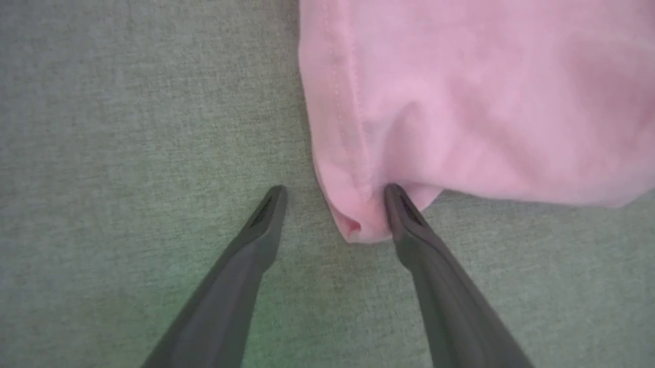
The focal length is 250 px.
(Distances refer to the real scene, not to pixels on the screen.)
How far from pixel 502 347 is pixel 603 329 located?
124mm

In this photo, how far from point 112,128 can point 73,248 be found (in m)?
0.045

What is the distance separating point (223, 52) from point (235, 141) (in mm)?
34

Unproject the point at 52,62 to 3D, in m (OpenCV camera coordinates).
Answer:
(-0.099, -0.041, 0.086)

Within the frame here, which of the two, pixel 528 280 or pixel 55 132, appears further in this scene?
pixel 528 280

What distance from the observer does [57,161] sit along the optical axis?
85 millimetres

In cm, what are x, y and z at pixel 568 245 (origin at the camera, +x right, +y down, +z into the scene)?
(11.1, 3.2, 11.2)

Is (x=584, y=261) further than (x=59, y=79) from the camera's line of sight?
Yes

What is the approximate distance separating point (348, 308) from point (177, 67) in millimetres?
112

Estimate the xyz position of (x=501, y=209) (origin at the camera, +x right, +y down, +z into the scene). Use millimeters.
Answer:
(76, 15, 109)

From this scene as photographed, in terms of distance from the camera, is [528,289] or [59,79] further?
[528,289]

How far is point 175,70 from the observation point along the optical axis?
0.091 metres

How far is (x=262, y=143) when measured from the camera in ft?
0.310

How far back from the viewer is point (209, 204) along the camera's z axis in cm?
9.2

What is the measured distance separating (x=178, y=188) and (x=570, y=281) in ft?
0.564

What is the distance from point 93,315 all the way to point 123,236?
0.030m

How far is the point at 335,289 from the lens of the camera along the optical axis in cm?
9.8

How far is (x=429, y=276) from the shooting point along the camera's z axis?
68 millimetres

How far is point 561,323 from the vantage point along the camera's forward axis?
4.32 inches

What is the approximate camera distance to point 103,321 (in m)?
0.086

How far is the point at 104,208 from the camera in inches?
3.42
